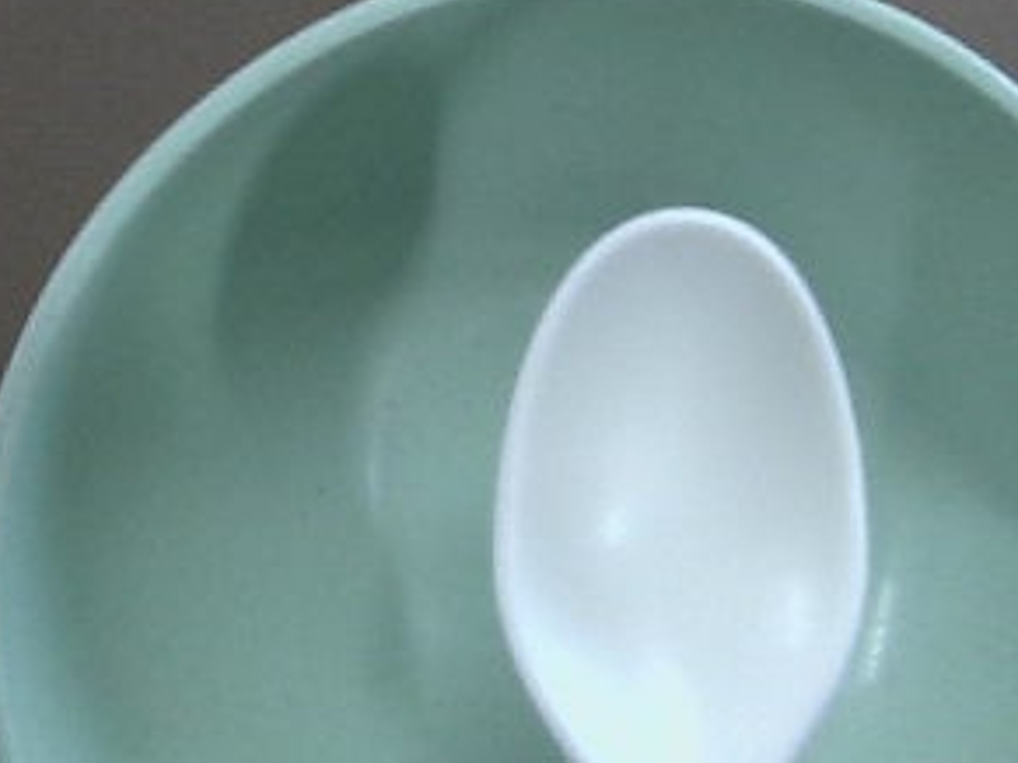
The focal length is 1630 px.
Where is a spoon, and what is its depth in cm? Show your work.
Position in the image: (683, 484)
Opposite edges: (505, 626), (855, 626)
Size in the image = 855 - 505 = 350 px
Actual size ≈ 3.2 cm
Depth = focal length × actual size / size in the image = 1630 × 3.2 / 350 = 14.9 cm
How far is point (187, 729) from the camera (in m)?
0.195
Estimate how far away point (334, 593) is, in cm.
20.9
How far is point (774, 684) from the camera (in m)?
0.146
